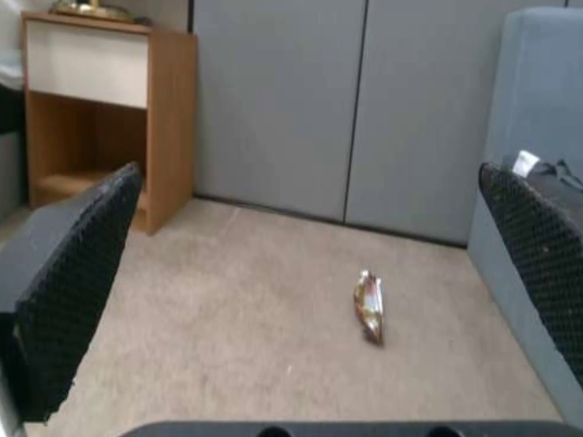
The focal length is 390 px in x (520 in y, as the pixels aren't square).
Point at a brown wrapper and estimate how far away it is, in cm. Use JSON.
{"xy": [369, 295], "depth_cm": 90.1}
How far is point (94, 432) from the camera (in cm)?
55.5
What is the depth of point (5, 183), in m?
1.060
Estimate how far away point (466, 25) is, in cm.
115.5
